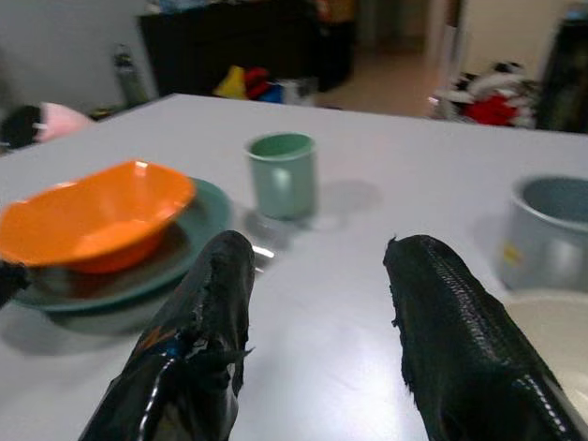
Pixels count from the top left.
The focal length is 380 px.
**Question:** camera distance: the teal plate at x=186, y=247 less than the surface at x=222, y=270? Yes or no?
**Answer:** No

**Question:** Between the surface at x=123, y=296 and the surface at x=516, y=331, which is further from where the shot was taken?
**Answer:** The surface at x=123, y=296

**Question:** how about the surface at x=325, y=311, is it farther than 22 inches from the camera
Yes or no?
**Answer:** No

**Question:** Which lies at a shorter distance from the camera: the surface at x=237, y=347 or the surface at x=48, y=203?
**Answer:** The surface at x=237, y=347

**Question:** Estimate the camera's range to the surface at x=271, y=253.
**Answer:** Approximately 15.0 inches

